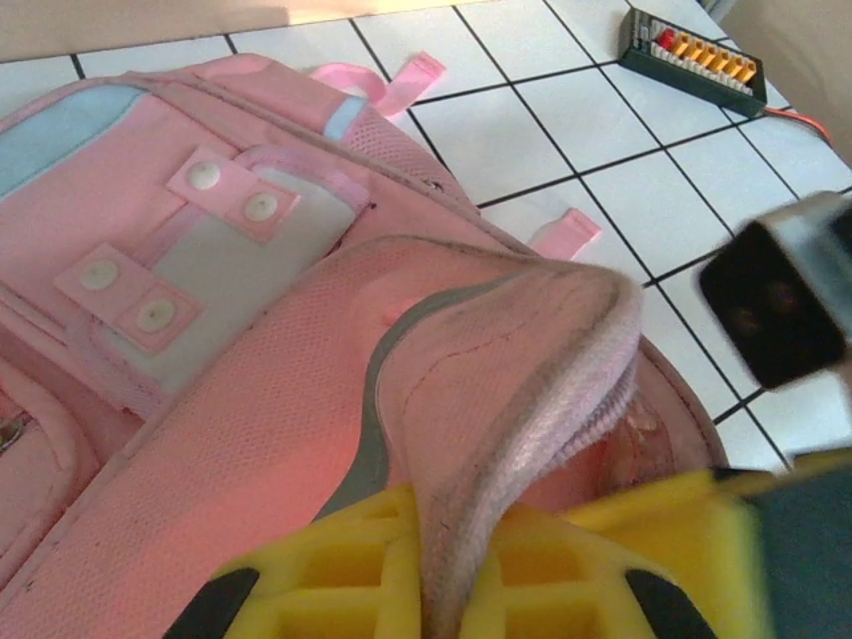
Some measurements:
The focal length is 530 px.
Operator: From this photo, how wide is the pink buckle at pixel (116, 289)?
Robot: 2.8 cm
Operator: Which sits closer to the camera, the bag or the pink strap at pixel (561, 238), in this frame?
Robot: the bag
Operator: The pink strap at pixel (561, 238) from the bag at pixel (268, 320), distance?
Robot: 23.5 cm
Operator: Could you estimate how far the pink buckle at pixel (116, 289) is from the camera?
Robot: 22.4 cm
